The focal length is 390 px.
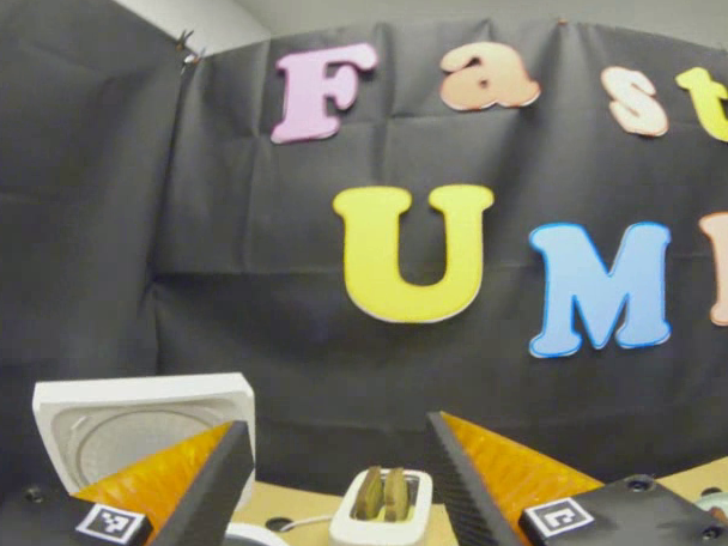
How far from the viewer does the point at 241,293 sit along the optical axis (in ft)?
2.947

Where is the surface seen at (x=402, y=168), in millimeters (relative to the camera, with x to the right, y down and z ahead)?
(93, -274, 850)

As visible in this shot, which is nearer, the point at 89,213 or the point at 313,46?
the point at 89,213

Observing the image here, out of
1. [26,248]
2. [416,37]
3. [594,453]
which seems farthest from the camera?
[416,37]

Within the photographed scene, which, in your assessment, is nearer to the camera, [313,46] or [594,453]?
[594,453]

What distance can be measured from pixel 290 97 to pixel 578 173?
773 millimetres

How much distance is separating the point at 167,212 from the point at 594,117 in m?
1.170

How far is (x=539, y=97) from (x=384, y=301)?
68.0 cm

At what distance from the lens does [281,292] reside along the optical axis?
2.885 ft

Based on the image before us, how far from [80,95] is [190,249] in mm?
577

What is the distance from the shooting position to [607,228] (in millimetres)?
732

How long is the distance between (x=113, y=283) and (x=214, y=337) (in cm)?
30.5

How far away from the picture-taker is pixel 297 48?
3.069ft

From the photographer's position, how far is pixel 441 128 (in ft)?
2.728

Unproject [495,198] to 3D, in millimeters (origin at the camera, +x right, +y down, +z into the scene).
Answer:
(295, -186, 803)

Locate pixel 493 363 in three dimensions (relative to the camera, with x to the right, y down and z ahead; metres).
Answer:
(0.284, 0.223, 0.778)

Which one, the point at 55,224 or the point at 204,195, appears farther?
the point at 204,195

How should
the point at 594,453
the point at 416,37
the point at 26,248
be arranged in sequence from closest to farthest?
the point at 26,248, the point at 594,453, the point at 416,37

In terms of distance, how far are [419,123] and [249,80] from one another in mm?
546

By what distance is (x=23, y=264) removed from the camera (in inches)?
22.39

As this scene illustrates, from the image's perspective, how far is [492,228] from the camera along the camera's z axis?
31.49 inches

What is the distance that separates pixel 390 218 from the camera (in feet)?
2.748

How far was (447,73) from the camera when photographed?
833 millimetres
